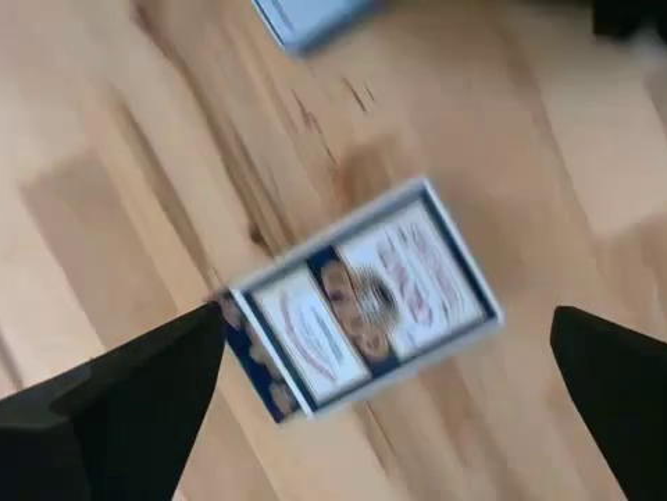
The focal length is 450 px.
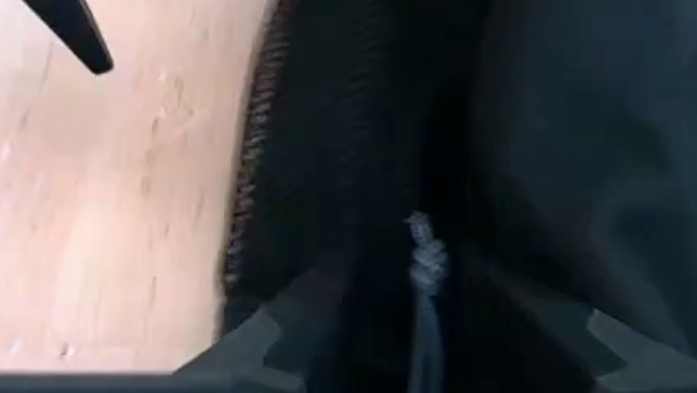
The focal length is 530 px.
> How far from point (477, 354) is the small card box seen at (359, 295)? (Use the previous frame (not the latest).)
roughly 6.1 centimeters
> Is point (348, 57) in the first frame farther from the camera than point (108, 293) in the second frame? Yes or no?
yes
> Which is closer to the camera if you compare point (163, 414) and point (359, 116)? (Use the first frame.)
point (163, 414)
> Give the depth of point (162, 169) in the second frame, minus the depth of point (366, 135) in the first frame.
-3.0 centimeters
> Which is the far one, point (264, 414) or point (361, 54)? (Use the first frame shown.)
point (264, 414)
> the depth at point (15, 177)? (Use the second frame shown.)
roughly 14.5 centimeters
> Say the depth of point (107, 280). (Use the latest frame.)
roughly 14.2 centimeters
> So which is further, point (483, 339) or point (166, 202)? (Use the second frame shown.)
point (166, 202)
